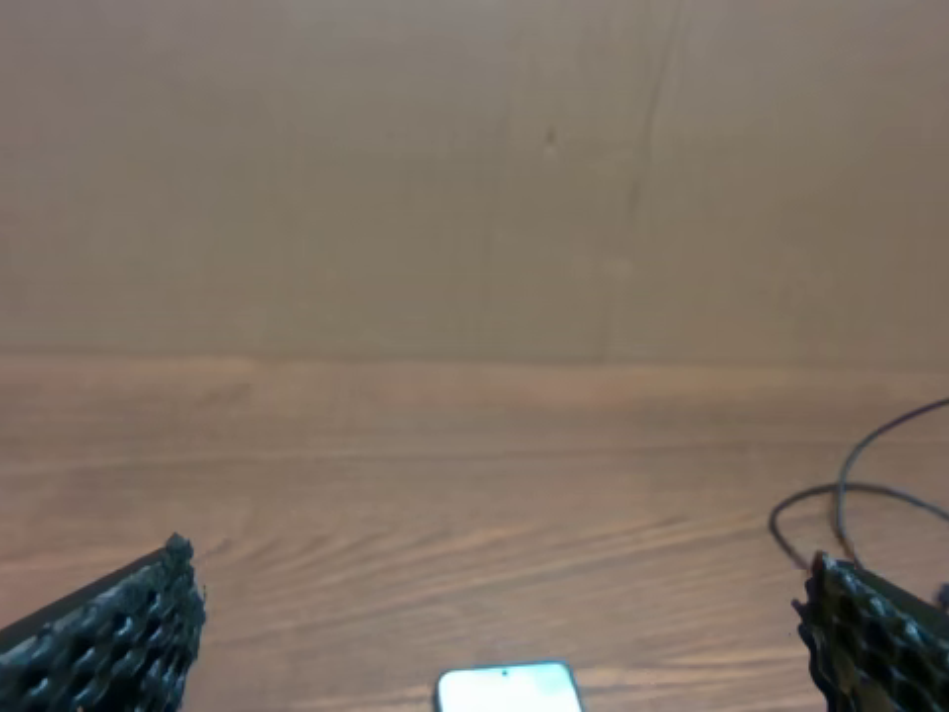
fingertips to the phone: right: 1 centimeter, down: 24 centimeters, forward: 17 centimeters
